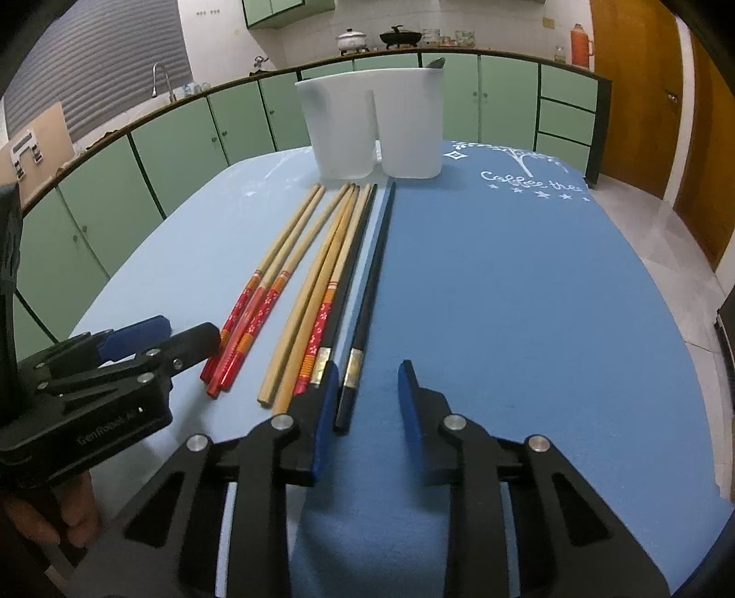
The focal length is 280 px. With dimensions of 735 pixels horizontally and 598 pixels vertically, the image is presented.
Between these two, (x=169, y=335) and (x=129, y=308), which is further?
(x=129, y=308)

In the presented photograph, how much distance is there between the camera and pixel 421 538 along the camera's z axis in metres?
0.077

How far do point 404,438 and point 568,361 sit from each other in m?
0.094

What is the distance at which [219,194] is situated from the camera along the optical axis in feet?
1.112

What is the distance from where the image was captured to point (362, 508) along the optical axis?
0.089 m

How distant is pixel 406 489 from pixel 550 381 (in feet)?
0.279

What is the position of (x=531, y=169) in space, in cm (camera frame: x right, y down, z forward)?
(20.6, -16.5, 28.4)

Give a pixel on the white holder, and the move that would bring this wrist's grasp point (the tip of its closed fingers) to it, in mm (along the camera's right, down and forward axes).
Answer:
(372, 129), offset (3, -216, 127)

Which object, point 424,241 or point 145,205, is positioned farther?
point 145,205

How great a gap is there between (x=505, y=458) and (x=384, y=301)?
0.374 ft

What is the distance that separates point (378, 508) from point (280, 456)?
5.2 centimetres

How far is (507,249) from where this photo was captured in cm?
18.4

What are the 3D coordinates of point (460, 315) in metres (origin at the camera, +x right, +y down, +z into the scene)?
(0.050, 0.008, 0.150)

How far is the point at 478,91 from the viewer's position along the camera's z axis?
1248 mm

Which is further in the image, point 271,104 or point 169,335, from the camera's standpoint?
point 271,104

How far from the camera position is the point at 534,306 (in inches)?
5.76

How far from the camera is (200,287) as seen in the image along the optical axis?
0.197 meters

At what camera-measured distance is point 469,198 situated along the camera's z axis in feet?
0.783
